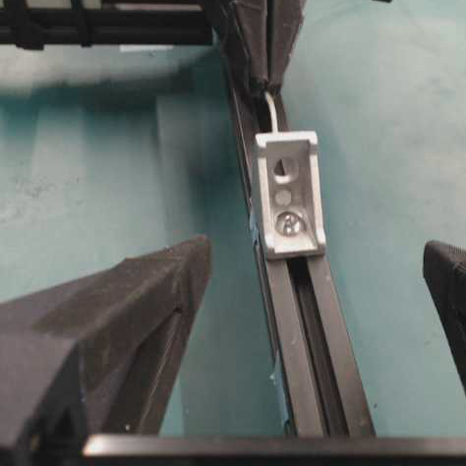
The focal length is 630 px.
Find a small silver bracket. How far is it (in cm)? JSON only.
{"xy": [287, 191], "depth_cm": 20.0}
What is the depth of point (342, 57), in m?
0.346
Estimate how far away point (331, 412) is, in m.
0.155
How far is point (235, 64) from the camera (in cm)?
24.4
